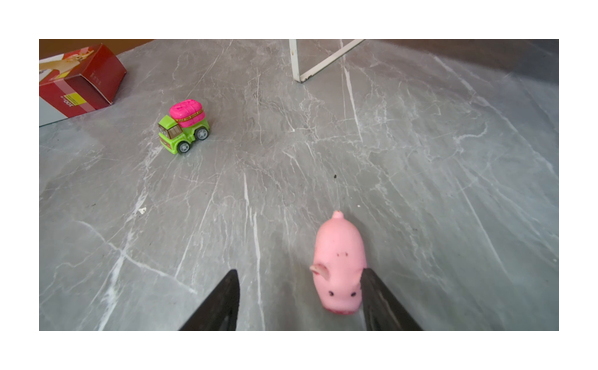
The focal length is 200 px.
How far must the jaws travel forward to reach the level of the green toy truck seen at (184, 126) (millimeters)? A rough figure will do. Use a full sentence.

In the gripper's forward direction, the gap from the tips to the green toy truck seen at (184, 126) measures 133 mm.

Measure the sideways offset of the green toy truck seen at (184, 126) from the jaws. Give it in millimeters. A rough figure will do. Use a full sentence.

Measured left/right from the fingertips, the green toy truck seen at (184, 126) sits 114 mm left.

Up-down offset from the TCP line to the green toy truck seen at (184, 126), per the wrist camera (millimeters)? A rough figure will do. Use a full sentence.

In the gripper frame, the vertical correction needed to align with the green toy truck seen at (184, 126) is 31 mm up.

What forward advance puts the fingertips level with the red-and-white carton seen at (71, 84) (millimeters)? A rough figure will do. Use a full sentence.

Along the tool axis, the red-and-white carton seen at (71, 84) sits beyond the tool tip by 210 mm.

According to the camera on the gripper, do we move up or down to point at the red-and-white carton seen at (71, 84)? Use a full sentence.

As shown by the wrist cam, the gripper reaches the red-and-white carton seen at (71, 84) in aim by moving up.

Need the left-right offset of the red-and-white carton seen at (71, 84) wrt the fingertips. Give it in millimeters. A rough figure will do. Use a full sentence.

To be in line with the red-and-white carton seen at (71, 84), the fingertips should slide 289 mm left.

